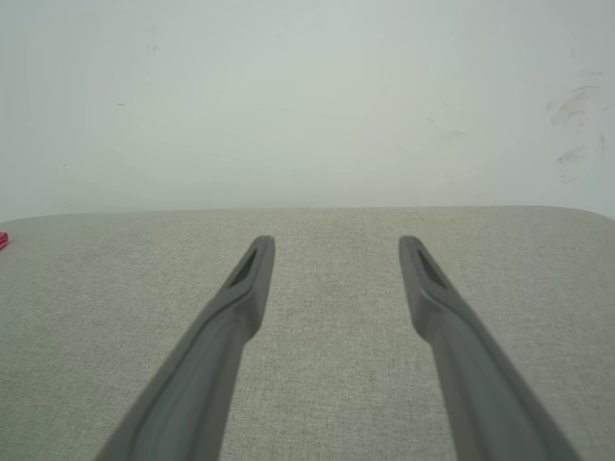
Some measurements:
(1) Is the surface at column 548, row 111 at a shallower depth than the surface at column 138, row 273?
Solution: No.
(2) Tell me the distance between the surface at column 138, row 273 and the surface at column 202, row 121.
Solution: Approx. 36 centimeters.
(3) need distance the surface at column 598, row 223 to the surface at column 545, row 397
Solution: Approx. 32 centimeters.
